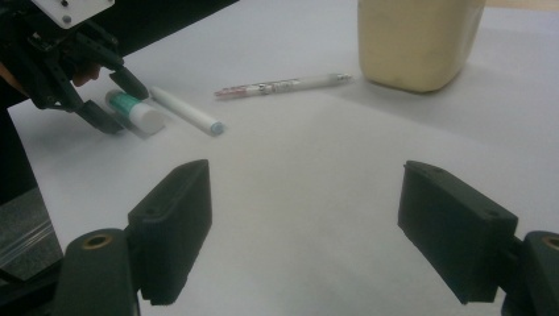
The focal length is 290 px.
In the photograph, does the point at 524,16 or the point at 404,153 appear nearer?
the point at 404,153

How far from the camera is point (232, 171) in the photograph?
0.234 metres

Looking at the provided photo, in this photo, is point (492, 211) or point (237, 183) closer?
point (492, 211)

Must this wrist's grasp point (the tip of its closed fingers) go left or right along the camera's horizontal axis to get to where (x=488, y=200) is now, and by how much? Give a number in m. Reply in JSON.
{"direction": "right", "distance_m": 0.044}

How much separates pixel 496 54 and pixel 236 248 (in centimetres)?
30.7

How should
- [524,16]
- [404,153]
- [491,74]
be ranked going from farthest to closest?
1. [524,16]
2. [491,74]
3. [404,153]

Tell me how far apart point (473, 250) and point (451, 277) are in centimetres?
1.2

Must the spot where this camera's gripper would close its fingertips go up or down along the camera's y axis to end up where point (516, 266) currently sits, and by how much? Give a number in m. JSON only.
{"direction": "down", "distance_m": 0.017}

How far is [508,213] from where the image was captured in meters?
0.065

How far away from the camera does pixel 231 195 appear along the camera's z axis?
0.705ft

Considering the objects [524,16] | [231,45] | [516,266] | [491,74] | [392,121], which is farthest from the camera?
[231,45]

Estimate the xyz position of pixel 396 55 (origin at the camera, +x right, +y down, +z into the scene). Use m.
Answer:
(0.099, -0.086, 0.241)

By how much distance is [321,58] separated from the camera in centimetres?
34.5

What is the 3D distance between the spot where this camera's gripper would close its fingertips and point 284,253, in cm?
8.0

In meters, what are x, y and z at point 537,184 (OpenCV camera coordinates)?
(0.157, 0.016, 0.173)

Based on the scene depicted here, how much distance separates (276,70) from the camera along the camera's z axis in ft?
1.132

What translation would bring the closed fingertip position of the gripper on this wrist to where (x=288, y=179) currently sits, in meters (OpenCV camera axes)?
(-0.002, 0.010, 0.103)

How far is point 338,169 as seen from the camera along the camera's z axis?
0.700 ft

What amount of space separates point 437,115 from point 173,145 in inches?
9.29

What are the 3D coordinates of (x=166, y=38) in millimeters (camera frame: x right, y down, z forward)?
(-200, -213, 508)

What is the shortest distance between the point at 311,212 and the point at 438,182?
4.57 inches

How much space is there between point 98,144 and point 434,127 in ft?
1.062

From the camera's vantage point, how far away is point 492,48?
0.952ft

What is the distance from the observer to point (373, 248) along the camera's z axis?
0.165 meters

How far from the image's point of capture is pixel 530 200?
16.7 cm

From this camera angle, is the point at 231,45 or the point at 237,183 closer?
the point at 237,183

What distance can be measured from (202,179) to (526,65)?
1.037 feet
